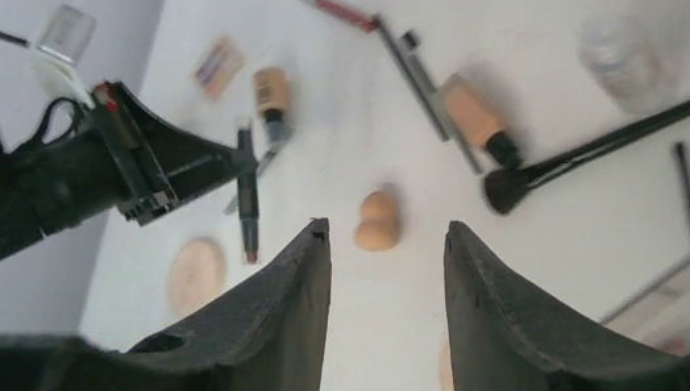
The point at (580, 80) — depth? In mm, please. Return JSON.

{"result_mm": 436}

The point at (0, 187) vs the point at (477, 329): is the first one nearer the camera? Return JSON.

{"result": false}

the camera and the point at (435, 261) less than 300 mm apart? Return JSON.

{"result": false}

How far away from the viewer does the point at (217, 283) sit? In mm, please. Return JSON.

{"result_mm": 658}

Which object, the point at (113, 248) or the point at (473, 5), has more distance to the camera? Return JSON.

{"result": "point at (113, 248)"}

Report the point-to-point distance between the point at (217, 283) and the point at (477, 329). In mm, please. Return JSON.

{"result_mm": 592}

